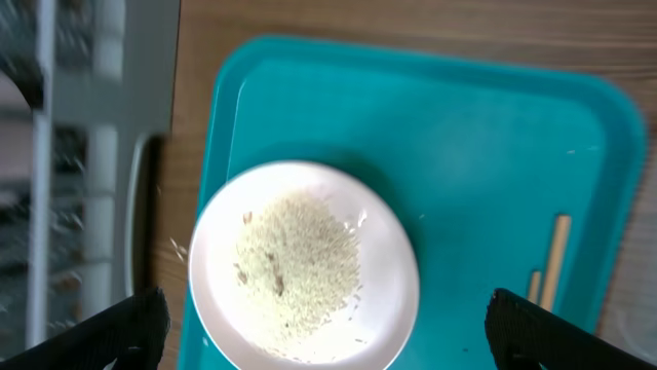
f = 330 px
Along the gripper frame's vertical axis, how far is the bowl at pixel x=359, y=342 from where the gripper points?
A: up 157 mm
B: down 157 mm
B
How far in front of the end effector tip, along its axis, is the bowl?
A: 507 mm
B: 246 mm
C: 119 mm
C
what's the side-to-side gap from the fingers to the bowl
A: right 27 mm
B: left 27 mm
A
